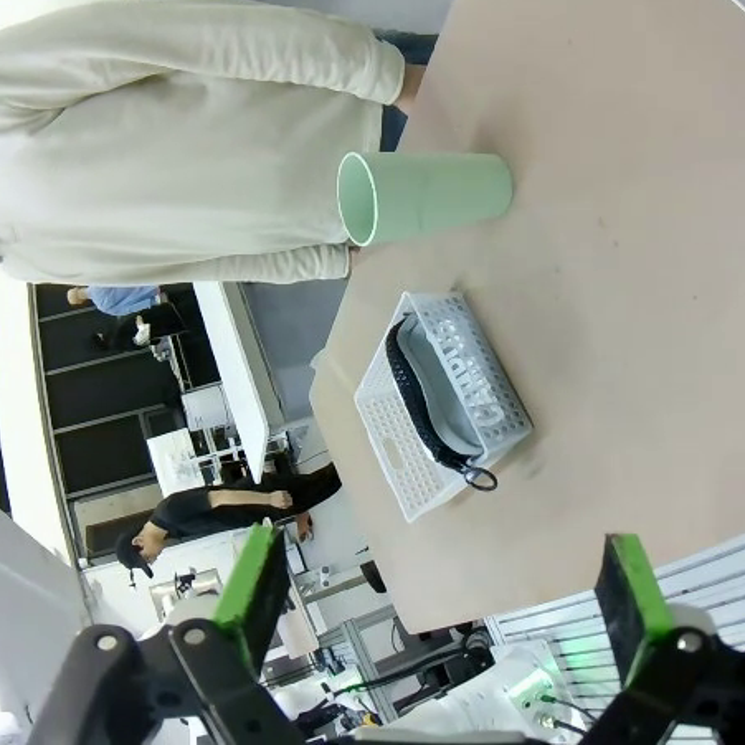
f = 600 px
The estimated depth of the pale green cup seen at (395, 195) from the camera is forty-seven centimetres.
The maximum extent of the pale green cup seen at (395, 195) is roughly sixteen centimetres.
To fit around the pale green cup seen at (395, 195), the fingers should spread seven centimetres.
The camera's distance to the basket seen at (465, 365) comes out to sixty centimetres.
